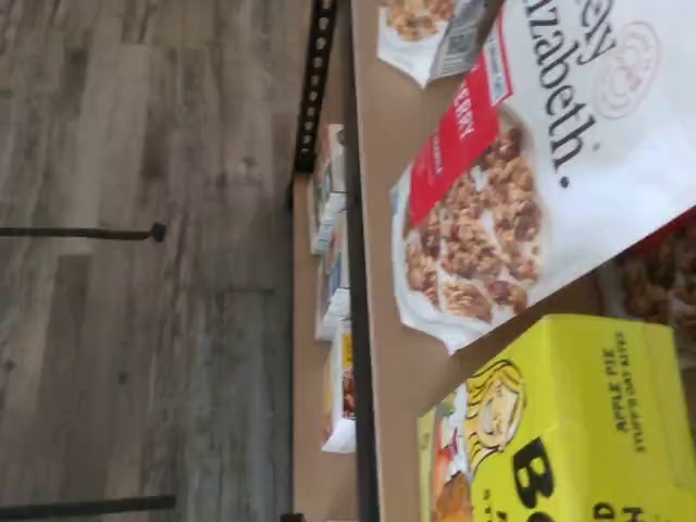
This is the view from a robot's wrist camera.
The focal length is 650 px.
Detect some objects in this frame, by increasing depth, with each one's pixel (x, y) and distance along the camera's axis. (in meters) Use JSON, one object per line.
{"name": "yellow snack box", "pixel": [579, 419], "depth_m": 0.213}
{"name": "white granola bag", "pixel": [569, 139], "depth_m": 0.262}
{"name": "white granola bag", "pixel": [427, 40], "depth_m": 0.450}
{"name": "white food box", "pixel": [339, 417], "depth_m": 0.827}
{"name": "white food box", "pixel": [333, 303], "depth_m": 0.941}
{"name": "white food box", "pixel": [326, 189], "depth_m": 1.017}

